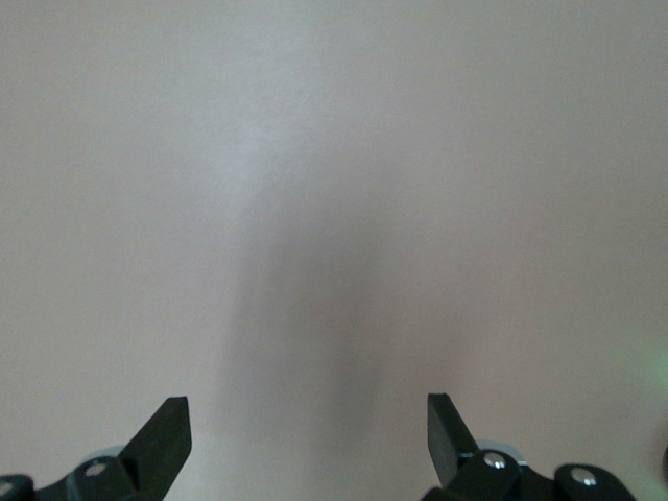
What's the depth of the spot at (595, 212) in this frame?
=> 0.469 meters
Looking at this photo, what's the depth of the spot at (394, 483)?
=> 0.493 meters
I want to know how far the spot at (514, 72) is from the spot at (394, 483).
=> 0.498 meters
